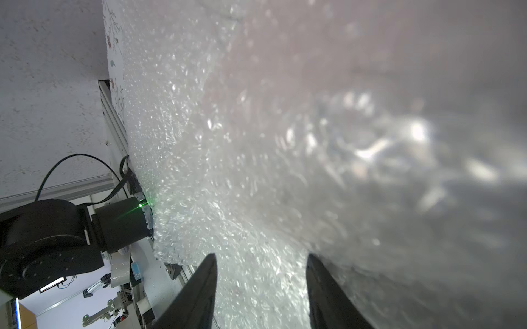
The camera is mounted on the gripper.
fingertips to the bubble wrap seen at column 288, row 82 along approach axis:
25 mm
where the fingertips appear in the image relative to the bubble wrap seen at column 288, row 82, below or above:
below
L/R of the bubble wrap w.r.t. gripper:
right
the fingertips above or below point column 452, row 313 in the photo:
above
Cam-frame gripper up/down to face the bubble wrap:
up
